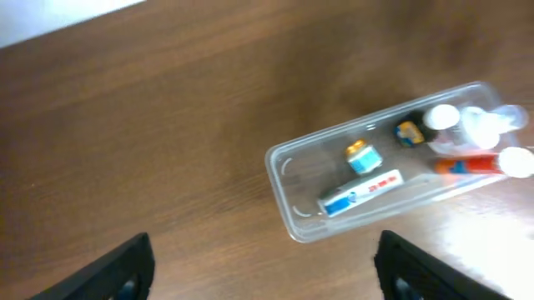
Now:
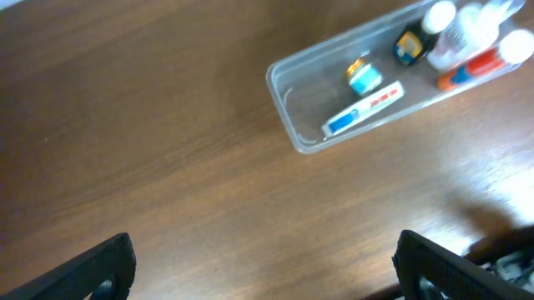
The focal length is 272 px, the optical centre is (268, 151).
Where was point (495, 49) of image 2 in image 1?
[494, 157]
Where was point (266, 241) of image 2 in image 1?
out of view
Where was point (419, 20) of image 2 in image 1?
[421, 112]
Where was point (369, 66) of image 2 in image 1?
[370, 148]
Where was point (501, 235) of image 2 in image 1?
out of view
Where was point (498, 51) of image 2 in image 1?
[497, 160]
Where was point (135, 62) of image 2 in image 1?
[134, 114]
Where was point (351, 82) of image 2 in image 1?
[350, 161]
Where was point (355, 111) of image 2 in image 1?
[353, 194]
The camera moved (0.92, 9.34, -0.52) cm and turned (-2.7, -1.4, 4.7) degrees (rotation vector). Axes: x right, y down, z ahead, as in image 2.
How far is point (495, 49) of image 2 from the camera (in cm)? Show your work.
Match in image 1: (494, 157)
Lens distortion: small
Corrected for the turn = (494, 157) rotated by (2.7, 1.4, -4.7) degrees = (505, 125)
Parallax in y = 125 - 49 = 76 px
Pixels from centre = 125 - 151 = -26 px
Depth = (focal length · move down - pixels from centre · move ahead) / parallax = (272 · 9.34 - (-26) · (-0.52)) / 76 = (2540.48 - 13.52) / 76 = 2526.96 / 76 = 33.2 cm
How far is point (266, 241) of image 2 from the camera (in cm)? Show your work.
Match in image 1: out of view, so can't triangulate
Estimated depth ≈ 45.2 cm
